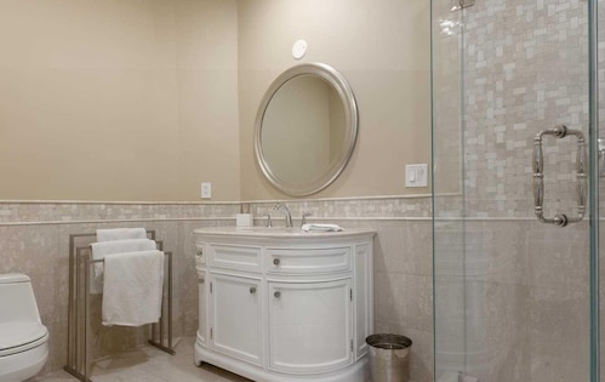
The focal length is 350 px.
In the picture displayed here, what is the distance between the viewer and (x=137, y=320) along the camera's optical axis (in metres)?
1.99

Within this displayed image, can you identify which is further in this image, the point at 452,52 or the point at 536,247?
the point at 452,52

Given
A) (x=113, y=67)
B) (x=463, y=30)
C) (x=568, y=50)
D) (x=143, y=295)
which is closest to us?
(x=568, y=50)

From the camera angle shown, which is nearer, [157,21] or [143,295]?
[143,295]

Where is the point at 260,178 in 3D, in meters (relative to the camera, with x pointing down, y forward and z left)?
(-0.08, 2.59, 0.31)

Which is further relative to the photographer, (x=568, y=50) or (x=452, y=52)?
(x=452, y=52)

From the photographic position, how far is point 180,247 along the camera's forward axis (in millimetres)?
2618

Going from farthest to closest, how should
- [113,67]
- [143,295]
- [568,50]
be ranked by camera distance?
[113,67], [143,295], [568,50]

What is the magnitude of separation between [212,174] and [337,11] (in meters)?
1.41

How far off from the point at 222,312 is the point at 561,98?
72.6 inches

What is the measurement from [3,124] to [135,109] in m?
0.74

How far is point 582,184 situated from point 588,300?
0.42m

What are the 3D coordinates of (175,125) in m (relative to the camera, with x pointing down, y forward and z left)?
(-0.48, 2.68, 0.95)

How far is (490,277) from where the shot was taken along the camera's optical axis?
1.47 metres

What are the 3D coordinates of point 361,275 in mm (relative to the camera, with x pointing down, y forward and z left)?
(463, 1869, -323)

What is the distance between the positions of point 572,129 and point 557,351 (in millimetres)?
846

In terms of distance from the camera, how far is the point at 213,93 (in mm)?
2726

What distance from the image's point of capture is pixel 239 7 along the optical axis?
2.80 metres

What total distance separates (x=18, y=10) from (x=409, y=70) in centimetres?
214

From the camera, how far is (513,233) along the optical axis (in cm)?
143

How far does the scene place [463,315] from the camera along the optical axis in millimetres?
1494

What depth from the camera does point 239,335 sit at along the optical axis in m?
1.82

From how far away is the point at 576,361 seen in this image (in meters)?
1.22
